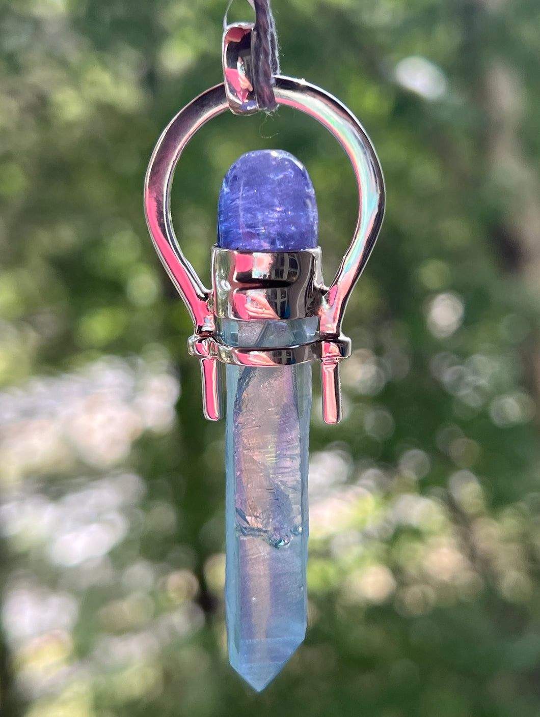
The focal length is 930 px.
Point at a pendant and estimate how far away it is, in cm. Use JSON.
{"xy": [265, 339], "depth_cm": 8.4}
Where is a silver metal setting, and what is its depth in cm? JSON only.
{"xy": [291, 298], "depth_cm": 8.3}
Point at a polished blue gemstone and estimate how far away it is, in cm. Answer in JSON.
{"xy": [267, 204], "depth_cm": 8.2}
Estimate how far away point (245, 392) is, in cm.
8.7
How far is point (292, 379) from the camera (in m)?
0.09
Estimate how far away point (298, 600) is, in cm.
9.0
